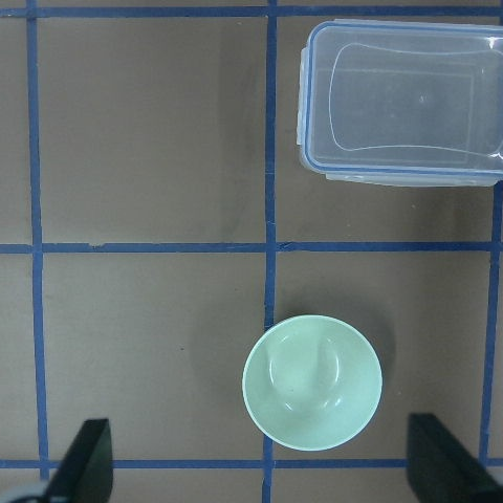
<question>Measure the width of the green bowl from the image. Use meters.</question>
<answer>0.135 meters</answer>
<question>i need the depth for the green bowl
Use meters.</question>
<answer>0.524 meters</answer>
